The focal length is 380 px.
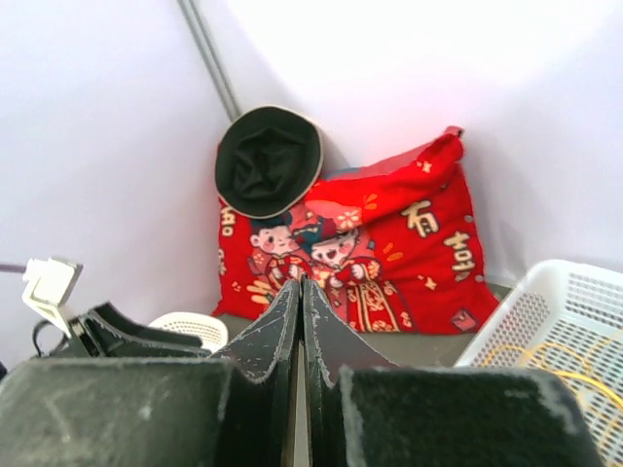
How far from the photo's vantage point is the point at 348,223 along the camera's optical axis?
0.70 m

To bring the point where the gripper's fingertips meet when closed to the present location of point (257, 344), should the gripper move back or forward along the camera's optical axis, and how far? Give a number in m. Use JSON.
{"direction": "back", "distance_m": 0.065}

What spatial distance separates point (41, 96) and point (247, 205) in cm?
42.4

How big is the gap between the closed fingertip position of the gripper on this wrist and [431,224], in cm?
57.6

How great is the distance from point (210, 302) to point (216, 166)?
368mm

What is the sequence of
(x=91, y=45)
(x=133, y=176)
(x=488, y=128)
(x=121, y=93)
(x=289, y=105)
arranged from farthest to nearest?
(x=289, y=105) > (x=133, y=176) > (x=121, y=93) > (x=91, y=45) > (x=488, y=128)

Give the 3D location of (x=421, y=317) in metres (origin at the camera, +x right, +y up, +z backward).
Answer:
(0.211, -0.154, -0.725)

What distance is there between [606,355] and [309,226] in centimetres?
54.8

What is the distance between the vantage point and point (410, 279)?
2.291 ft

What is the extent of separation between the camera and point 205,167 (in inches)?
37.05

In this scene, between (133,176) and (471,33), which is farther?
(133,176)

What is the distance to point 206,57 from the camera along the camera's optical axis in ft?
2.90

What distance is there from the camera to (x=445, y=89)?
0.65 meters

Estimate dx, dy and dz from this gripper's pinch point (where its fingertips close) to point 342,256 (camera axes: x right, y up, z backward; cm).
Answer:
(6.3, -1.7, -58.2)

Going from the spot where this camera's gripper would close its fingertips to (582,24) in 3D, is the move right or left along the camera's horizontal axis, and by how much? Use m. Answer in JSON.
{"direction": "right", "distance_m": 0.356}

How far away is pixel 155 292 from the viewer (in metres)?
0.89

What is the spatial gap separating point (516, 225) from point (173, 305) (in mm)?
789

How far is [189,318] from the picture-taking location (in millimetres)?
878

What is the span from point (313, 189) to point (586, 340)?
559mm

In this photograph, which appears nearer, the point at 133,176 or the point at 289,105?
the point at 133,176

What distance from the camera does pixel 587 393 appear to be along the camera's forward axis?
1.848 ft

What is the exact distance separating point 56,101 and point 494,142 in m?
0.77

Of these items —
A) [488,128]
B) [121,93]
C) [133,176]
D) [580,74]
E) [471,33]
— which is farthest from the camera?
[133,176]

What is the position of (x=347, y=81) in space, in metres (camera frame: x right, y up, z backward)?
(0.070, 0.306, -0.748)

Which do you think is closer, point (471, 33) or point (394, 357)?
point (471, 33)

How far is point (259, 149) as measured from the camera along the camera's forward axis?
35.15 inches

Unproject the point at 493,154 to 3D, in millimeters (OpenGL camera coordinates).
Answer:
(320, 146, -668)
